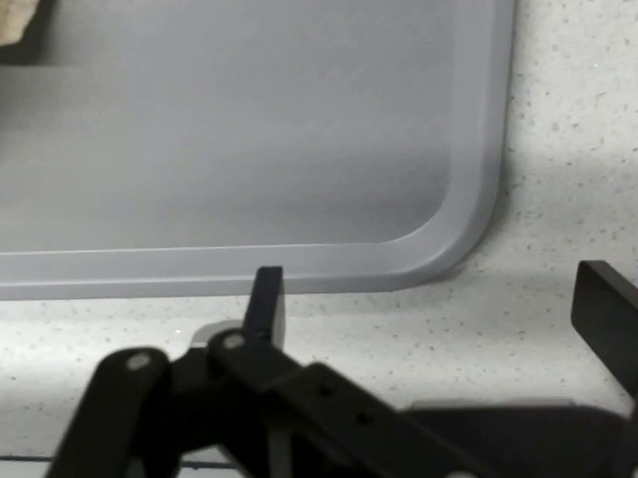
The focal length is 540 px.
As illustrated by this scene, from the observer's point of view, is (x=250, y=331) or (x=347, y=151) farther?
(x=347, y=151)

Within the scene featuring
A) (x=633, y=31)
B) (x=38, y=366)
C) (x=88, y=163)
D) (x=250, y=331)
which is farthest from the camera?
(x=38, y=366)

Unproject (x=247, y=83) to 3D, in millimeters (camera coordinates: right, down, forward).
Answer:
(-32, -70, 242)

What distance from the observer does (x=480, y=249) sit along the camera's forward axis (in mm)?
276

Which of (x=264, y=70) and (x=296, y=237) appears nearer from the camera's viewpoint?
(x=264, y=70)

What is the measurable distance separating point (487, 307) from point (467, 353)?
32mm

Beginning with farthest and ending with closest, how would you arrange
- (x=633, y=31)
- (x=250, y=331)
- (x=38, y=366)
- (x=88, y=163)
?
1. (x=38, y=366)
2. (x=88, y=163)
3. (x=633, y=31)
4. (x=250, y=331)

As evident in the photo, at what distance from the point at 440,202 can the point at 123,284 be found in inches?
6.59

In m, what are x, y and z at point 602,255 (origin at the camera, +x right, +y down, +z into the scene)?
(0.145, 0.009, 0.273)

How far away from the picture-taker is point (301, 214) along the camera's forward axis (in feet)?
0.886

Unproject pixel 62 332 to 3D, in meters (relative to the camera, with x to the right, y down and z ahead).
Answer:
(-0.149, 0.054, 0.318)

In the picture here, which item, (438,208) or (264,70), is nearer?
(264,70)

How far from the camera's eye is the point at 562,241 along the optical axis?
271mm

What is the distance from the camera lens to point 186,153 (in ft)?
0.849

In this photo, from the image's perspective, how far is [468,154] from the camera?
0.242 metres

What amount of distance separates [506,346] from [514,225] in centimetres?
7.6

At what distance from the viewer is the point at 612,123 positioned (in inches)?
9.53

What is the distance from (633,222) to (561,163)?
51 millimetres

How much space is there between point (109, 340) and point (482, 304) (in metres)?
0.214

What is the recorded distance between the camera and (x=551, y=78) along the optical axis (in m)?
0.235

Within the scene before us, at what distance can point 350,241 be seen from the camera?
275 millimetres

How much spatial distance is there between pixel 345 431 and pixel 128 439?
3.4cm

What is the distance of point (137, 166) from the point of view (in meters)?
0.264
